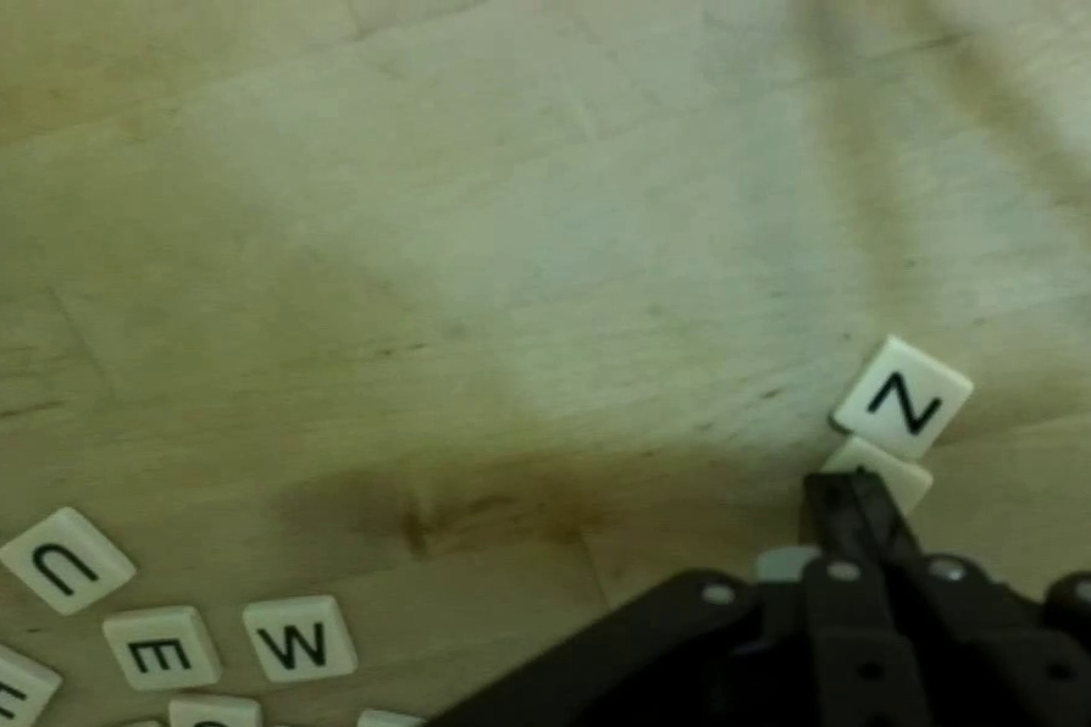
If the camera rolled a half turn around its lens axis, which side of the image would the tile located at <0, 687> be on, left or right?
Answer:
Right
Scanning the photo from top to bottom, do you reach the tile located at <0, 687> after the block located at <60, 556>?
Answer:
Yes
